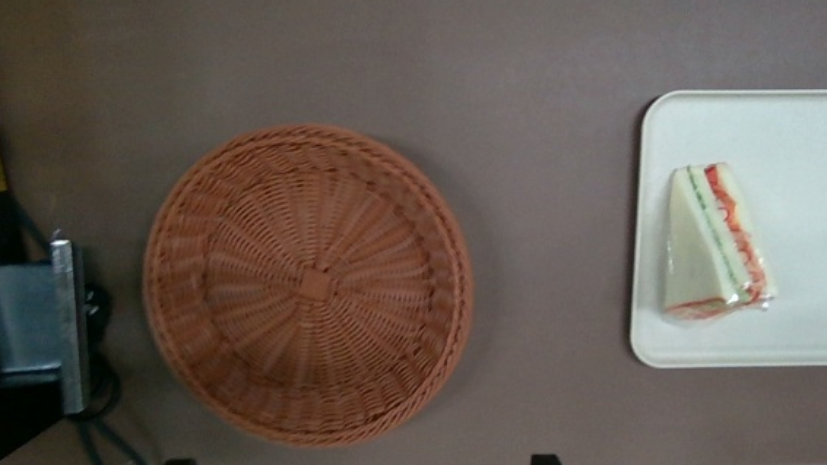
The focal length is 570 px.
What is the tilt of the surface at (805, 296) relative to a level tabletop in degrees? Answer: 0
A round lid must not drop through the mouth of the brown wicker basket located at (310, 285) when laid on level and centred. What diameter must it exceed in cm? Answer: 27
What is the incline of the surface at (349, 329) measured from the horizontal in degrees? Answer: 1
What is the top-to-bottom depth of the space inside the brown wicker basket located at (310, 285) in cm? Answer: 4
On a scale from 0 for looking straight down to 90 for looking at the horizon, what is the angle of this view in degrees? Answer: 8
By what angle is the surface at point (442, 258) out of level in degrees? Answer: 60
